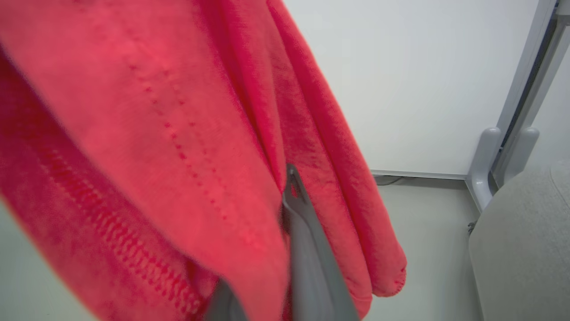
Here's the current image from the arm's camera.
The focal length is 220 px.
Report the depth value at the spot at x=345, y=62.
Approximately 54.7 cm.
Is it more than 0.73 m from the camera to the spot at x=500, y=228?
no
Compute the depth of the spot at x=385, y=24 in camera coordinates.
It's 47.1 cm away.
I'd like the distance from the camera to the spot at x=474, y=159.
58.8 cm from the camera.
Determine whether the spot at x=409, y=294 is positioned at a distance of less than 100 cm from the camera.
yes
